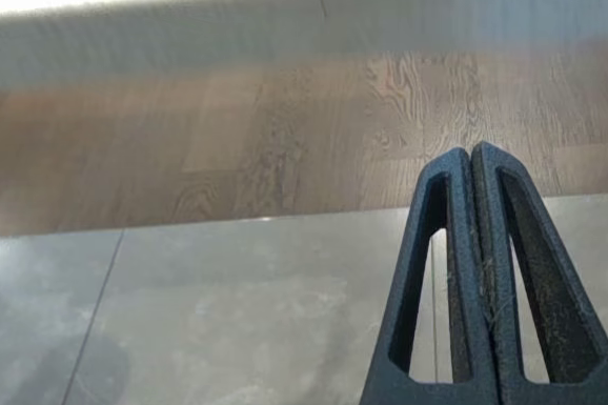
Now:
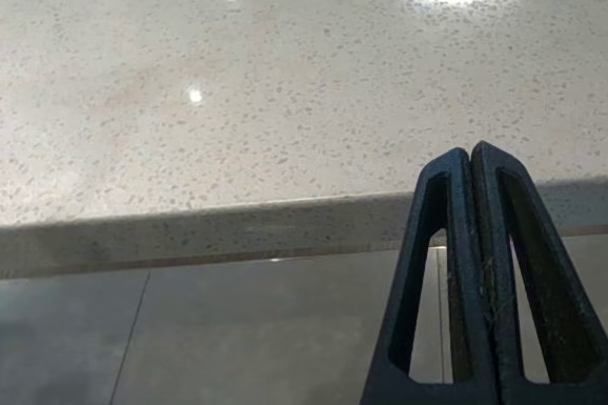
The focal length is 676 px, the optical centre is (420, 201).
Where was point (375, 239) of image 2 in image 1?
[332, 45]
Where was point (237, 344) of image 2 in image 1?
[213, 306]
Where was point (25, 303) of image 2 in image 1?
out of view
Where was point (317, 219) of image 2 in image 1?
[255, 15]
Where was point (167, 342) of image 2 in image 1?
[139, 304]
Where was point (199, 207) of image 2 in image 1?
out of view
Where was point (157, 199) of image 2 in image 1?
out of view
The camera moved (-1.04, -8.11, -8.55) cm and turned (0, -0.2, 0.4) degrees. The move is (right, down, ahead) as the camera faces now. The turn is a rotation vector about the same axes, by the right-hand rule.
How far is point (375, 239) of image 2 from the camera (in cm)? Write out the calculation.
Match in image 1: (332, 45)
Lens distortion: small
With the camera's turn undone = (332, 45) rotated by (0, 0.2, -0.4) degrees = (333, 46)
Disparity in y = 46 - 239 = -193 px
Pixels from centre = 46 - 201 = -155 px
Depth = (focal length * move down - pixels from centre * move ahead) / disparity = (676 * (-8.11) - (-155) * (-8.55)) / (-193) = (-5482.36 - 1325.25) / (-193) = -6807.61 / (-193) = 35.3 cm
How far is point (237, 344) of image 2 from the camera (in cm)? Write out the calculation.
Match in image 1: (213, 306)
Lens distortion: small
With the camera's turn undone = (213, 306) rotated by (0, 0.2, -0.4) degrees = (216, 307)
Disparity in y = 307 - 344 = -37 px
Pixels from centre = 307 - 201 = 106 px
Depth = (focal length * move down - pixels from centre * move ahead) / disparity = (676 * (-8.11) - 106 * (-8.55)) / (-37) = (-5482.36 - (-906.3)) / (-37) = -4576.06 / (-37) = 123.7 cm
